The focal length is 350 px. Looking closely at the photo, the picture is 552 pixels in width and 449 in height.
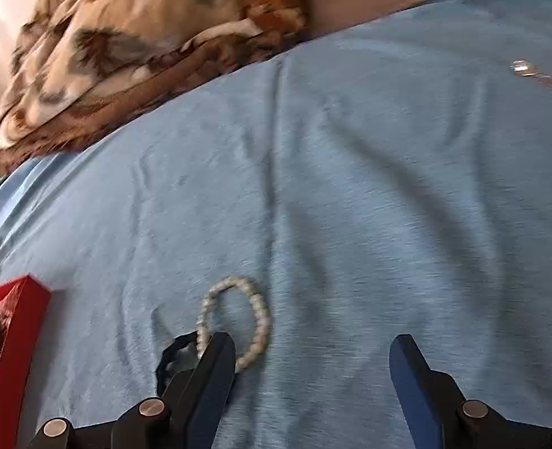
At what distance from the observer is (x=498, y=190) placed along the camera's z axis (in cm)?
17.9

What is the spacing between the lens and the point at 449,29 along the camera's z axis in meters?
0.323

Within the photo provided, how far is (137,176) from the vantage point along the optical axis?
0.382 m

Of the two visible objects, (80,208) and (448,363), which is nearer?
(448,363)

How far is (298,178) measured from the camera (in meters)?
0.262

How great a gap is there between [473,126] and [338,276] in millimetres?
153

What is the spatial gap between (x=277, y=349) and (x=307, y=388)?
1.18 inches

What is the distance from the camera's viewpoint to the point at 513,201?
170 millimetres

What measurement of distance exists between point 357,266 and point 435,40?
289 millimetres

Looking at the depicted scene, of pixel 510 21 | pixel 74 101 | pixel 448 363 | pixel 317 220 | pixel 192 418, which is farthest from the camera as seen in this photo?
pixel 74 101

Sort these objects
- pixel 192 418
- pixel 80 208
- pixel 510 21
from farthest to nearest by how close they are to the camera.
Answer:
pixel 80 208
pixel 510 21
pixel 192 418

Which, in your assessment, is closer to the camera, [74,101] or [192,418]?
[192,418]

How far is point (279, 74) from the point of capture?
39.5cm

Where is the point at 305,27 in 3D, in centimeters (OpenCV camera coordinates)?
(3.6, -28.9, 44.8)

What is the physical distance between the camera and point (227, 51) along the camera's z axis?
461 millimetres

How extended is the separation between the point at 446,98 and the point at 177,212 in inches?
9.96

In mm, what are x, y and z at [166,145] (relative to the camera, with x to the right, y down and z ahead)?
(-133, -96, 398)

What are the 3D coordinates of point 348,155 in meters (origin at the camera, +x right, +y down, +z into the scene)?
(0.054, -0.052, 0.254)

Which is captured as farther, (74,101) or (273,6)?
(74,101)

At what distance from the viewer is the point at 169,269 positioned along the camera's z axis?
0.862 feet

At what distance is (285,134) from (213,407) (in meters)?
0.259

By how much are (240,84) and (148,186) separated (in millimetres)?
179

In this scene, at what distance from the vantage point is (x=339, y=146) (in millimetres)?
265
